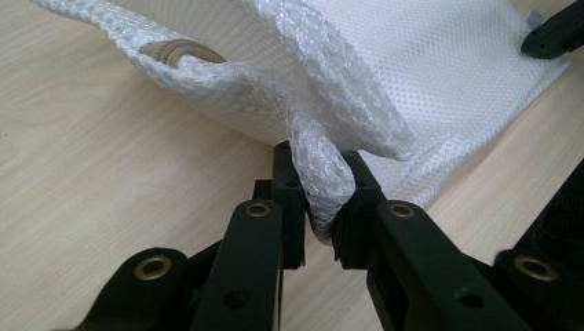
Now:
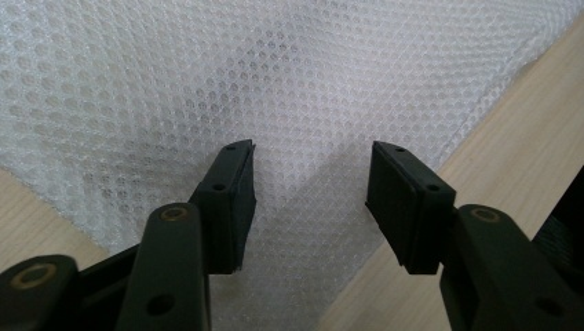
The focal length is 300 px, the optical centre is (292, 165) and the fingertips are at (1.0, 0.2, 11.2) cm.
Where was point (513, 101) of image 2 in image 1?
[449, 194]
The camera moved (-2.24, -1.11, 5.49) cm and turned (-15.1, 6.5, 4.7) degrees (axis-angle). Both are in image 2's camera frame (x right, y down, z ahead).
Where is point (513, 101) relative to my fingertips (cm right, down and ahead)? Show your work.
In image 1: (449, 194)
Lens distortion: small
With the camera's turn undone = (449, 194) rotated by (15.1, -6.5, -4.7) degrees = (408, 104)
Disparity in x = 408 - 513 = -105 px
Pixels from centre = 408 - 292 = 116 px
Depth = (focal length · move right - pixels from centre · move ahead) / disparity = (300 · (-2.24) - 116 · 5.49) / (-105) = (-672 - 636.84) / (-105) = -1308.84 / (-105) = 12.5 cm
Right of the camera = (x - centre x) · depth / focal length = (513 - 292) · 12.5 / 300 = 9.2 cm
Down from the camera = (y - centre y) · depth / focal length = (101 - 165) · 12.5 / 300 = -2.7 cm
From the fingertips = (right, down, depth) - fingertips = (9.2, -2.7, 12.5) - (1.0, 0.2, 11.2) = (8.2, -2.9, 1.3) cm
Is that point where the fingertips would close? no
